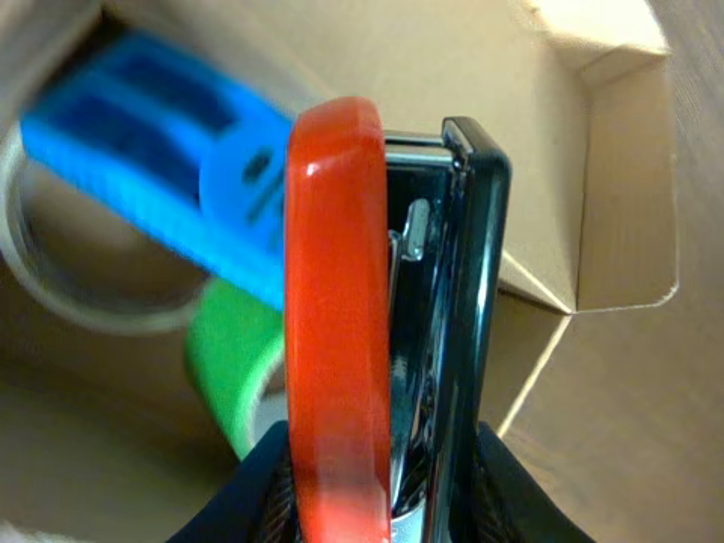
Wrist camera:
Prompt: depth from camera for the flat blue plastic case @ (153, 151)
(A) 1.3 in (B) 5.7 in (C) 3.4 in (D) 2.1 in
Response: (B)

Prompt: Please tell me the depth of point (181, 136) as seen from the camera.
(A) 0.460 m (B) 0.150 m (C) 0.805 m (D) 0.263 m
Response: (B)

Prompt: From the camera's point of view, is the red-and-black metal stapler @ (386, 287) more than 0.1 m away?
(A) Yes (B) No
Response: (B)

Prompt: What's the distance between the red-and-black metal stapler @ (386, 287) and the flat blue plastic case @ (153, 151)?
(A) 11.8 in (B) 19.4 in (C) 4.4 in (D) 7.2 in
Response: (C)

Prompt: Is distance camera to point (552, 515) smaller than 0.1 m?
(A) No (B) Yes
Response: (B)

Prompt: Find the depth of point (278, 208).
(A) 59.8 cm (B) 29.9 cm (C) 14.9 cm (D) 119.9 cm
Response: (C)

